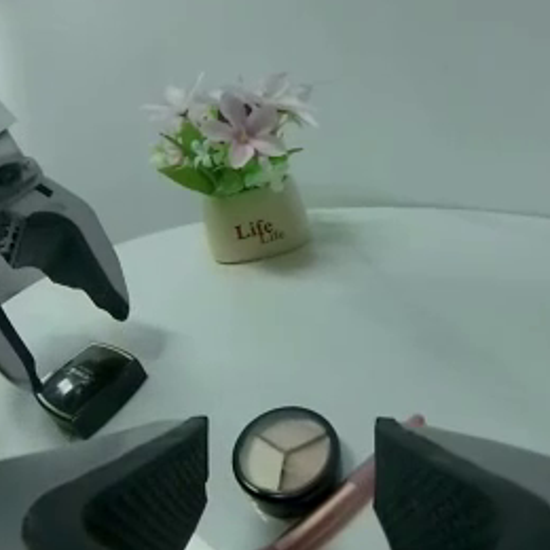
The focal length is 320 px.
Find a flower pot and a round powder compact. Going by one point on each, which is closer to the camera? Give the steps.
Flower pot: pixel (252, 225), depth ~ 33.5 cm
Round powder compact: pixel (284, 460), depth ~ 12.9 cm
Compare the depths: 12.9 < 33.5
Closer: round powder compact
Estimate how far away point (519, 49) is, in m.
0.259
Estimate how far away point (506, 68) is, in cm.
27.7
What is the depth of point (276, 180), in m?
0.278
